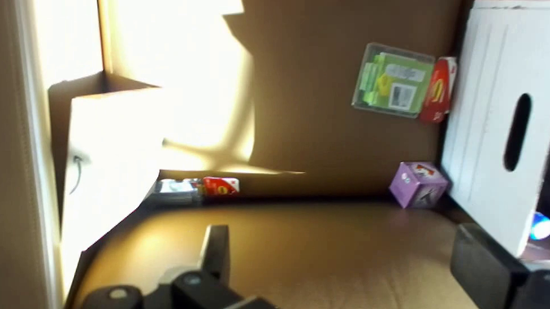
Does the purple cube at 418,186 fit in 4 cm of space side to side? Reply YES or NO.
NO
how far away is the purple cube at 418,186 from the camera in this shot
about 70.3 cm
Depth to the green pack at 392,81, please.
about 66.1 cm
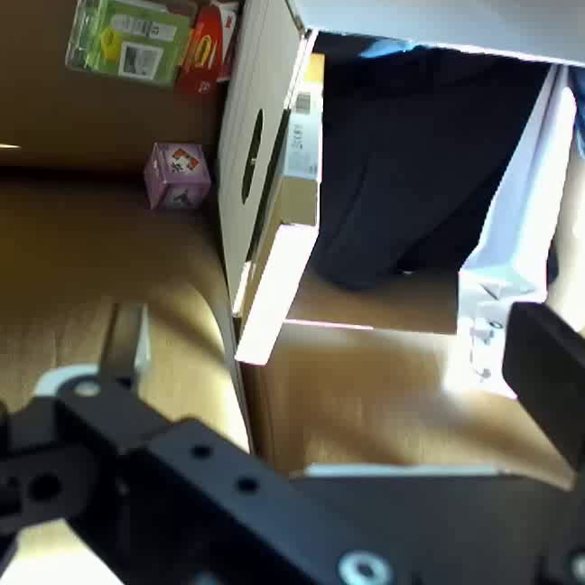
Does the tiny pink box at 178,173 fit in 4.7 cm of space side to side? Reply YES or NO.
NO
how far away is the dark cloth at 409,160 from the camera in this shot
about 63.1 cm
Depth to the tiny pink box at 178,173, please.
about 80.3 cm
